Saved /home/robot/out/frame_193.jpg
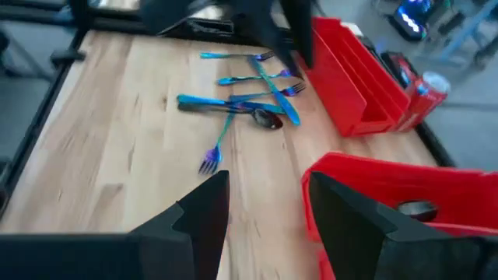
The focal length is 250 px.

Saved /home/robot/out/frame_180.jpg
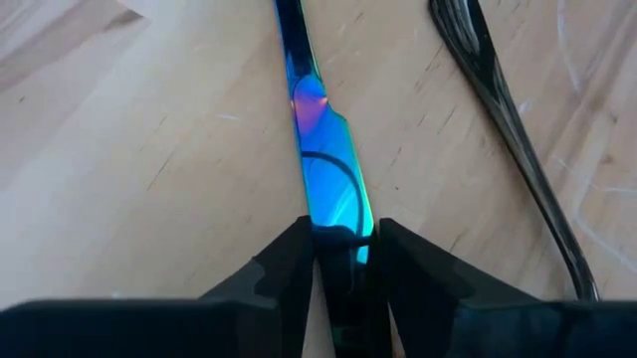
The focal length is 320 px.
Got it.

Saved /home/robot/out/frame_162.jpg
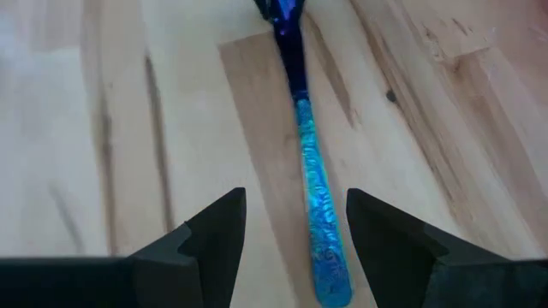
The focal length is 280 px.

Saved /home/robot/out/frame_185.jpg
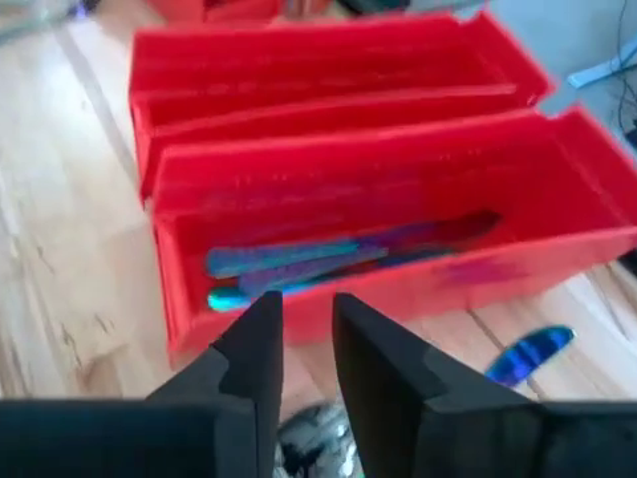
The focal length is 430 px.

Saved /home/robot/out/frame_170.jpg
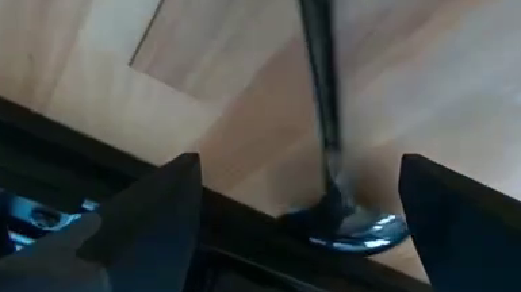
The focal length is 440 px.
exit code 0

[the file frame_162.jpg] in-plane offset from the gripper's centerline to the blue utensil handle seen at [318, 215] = Right: 1 cm and down: 3 cm.
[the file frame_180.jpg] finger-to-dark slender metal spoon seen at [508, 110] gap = 6 cm.
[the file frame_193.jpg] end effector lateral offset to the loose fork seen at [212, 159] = Left: 7 cm.
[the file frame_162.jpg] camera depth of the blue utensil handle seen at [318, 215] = 15 cm.
